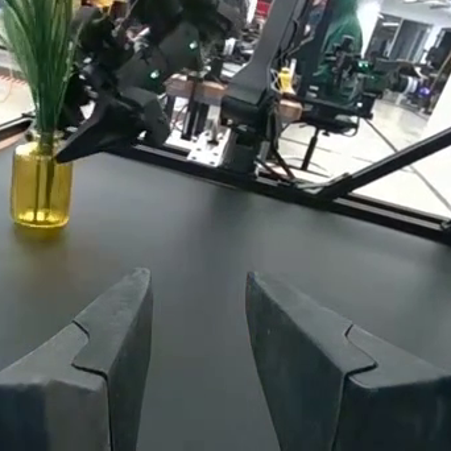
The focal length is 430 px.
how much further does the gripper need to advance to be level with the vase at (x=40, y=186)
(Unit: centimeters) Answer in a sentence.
The along-axis distance from the fingertips to the vase at (x=40, y=186) works out to 31.5cm.
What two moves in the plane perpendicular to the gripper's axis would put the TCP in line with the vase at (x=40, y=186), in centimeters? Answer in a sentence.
The sideways and vertical offset from the gripper's axis to the vase at (x=40, y=186) is 13.6cm to the left and 6.1cm down.
